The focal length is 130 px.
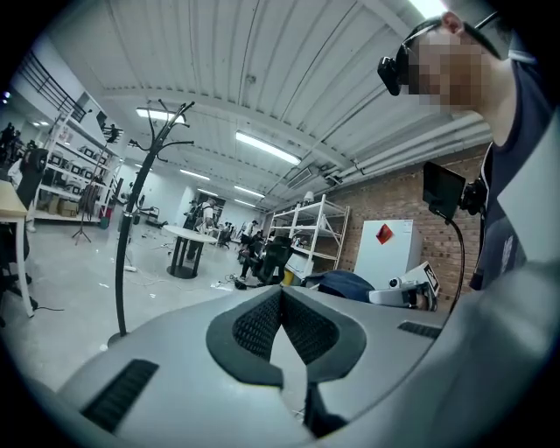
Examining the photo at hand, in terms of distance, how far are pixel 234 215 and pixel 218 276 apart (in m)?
3.038

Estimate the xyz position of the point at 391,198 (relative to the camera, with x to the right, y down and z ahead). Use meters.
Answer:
(1.654, -0.347, 1.592)

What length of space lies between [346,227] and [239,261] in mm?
3398

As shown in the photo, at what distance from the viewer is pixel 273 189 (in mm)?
4592

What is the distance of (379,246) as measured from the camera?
3.575ft

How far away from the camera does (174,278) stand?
5.506 feet

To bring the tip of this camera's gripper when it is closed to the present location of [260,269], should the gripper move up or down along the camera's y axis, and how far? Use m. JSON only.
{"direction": "down", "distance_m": 0.783}

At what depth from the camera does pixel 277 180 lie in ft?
12.557

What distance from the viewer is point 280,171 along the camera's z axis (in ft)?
11.612

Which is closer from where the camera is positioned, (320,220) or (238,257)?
(320,220)

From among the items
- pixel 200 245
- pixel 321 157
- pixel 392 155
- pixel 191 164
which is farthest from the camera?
pixel 191 164

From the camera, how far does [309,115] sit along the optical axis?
159.9cm

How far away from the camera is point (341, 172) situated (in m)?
2.175

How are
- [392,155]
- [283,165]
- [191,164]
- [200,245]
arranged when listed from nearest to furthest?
[392,155]
[200,245]
[283,165]
[191,164]

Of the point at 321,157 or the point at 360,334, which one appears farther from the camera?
the point at 321,157

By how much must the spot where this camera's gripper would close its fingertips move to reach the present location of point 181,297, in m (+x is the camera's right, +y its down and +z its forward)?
(-1.273, 0.925, 1.231)

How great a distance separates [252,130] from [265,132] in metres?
0.264

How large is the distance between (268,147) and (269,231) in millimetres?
3142

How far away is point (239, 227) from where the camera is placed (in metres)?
5.231

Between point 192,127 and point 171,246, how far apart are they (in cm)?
309.1

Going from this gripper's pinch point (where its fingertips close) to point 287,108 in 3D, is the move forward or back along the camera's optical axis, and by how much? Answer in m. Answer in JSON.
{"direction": "forward", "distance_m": 1.458}

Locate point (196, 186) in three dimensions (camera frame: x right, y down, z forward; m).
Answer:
(-3.369, -1.418, 4.767)

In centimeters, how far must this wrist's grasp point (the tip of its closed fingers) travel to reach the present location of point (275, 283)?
231.8

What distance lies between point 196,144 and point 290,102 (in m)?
2.875

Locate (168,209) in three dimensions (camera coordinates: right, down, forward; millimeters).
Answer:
(-4526, -494, 4456)

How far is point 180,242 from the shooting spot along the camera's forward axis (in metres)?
1.851

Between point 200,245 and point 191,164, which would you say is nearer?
point 200,245
